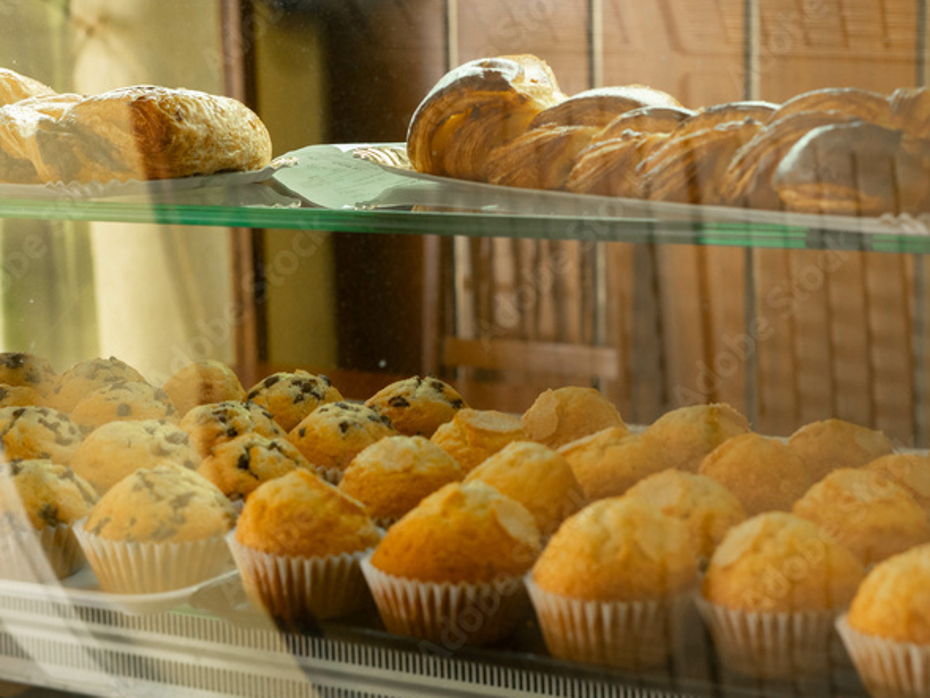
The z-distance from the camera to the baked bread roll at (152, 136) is 38.6 inches.
